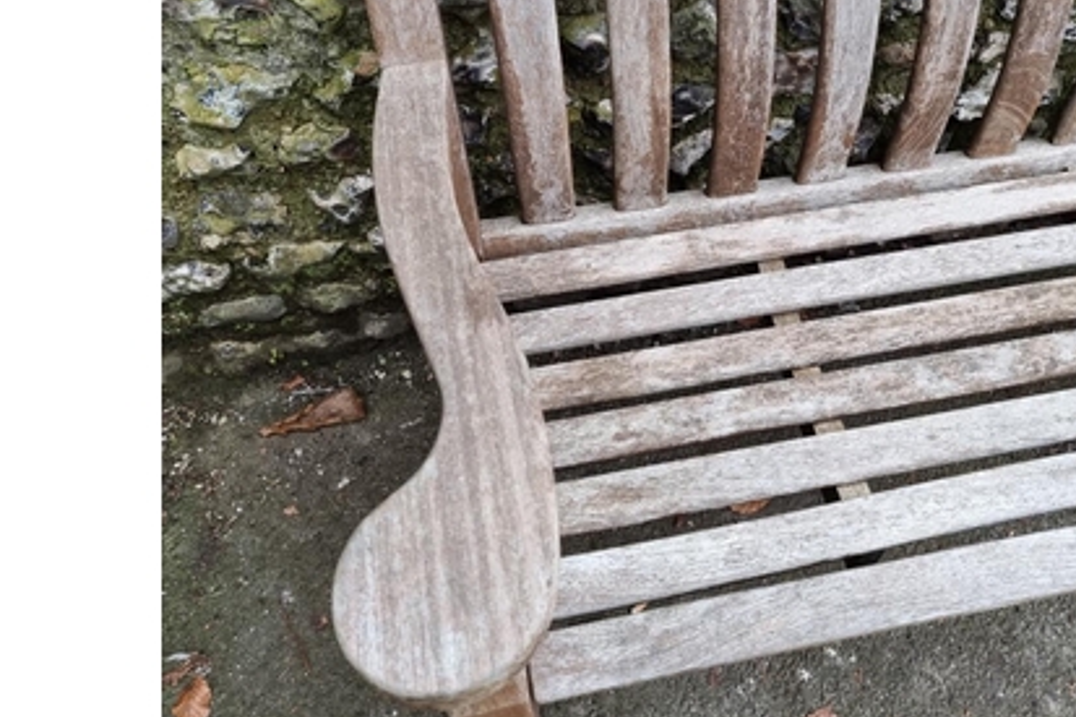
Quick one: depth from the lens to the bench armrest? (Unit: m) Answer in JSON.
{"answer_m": 0.97}
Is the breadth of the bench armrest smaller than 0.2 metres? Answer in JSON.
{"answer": true}
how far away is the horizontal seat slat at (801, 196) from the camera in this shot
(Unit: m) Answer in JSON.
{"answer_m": 1.45}
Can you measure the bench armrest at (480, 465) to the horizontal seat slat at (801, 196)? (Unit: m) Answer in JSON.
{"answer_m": 0.57}
